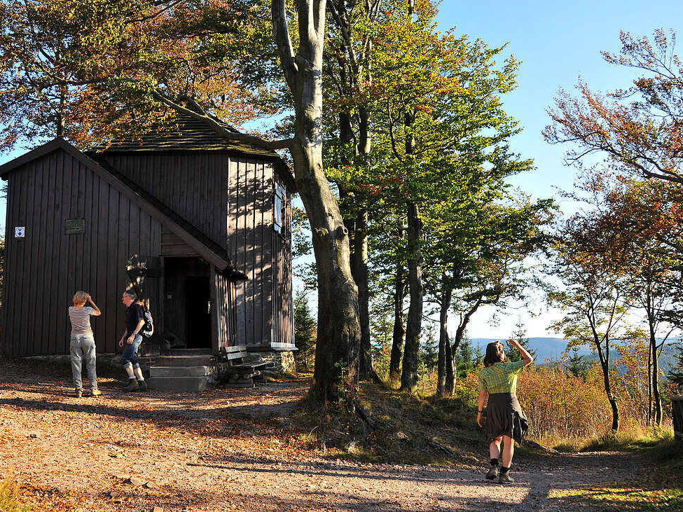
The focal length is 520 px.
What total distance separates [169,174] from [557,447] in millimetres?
14952

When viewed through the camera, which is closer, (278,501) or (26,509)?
(26,509)

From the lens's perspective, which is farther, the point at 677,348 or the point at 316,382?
the point at 677,348

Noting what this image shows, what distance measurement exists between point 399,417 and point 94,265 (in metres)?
9.59

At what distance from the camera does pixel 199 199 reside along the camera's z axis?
53.7ft

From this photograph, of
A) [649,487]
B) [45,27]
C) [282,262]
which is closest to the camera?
[649,487]

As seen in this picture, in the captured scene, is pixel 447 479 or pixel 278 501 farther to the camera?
pixel 447 479

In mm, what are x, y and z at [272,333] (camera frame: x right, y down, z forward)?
(-2251, 2523, 17025)

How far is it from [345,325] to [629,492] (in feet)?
17.0

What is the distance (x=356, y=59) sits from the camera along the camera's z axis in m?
18.2

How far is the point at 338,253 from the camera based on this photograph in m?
10.4

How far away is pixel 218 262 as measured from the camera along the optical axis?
1393 centimetres

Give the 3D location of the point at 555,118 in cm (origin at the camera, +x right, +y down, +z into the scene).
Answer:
(724, -464, 1767)

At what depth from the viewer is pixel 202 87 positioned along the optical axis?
1889cm

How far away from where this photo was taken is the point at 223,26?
1531 cm

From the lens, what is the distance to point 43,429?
26.1 feet

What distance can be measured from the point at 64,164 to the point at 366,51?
10479 millimetres

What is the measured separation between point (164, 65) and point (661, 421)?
61.0ft

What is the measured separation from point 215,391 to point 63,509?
8.08m

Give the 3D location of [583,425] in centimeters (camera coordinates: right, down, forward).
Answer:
(1147, 805, 2484)

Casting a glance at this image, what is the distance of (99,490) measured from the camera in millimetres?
5416

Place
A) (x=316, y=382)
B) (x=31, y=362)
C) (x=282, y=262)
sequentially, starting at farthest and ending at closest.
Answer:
(x=282, y=262) → (x=31, y=362) → (x=316, y=382)

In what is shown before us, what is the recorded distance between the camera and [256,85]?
20482mm
